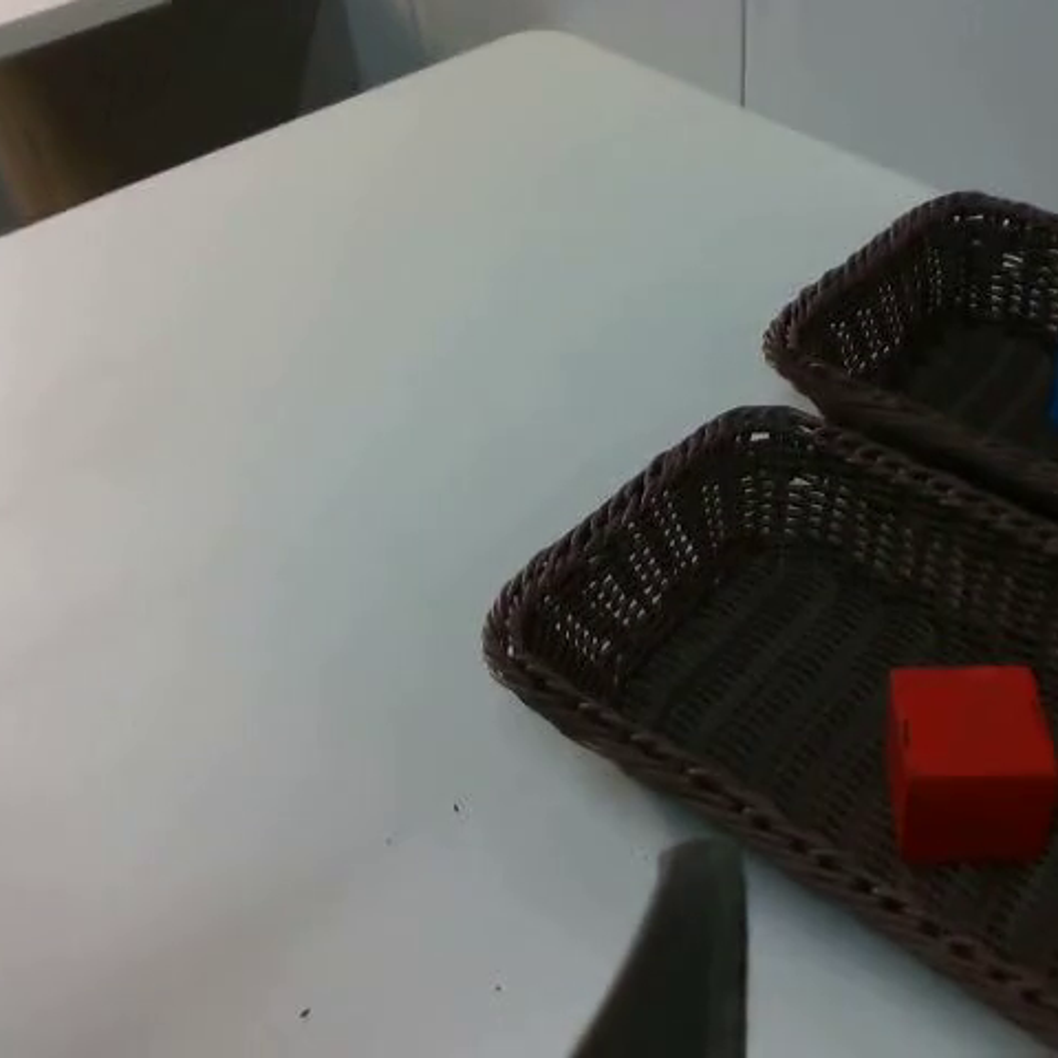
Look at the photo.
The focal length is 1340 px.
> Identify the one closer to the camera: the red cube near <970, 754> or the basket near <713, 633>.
red cube
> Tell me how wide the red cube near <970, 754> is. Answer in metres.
0.055
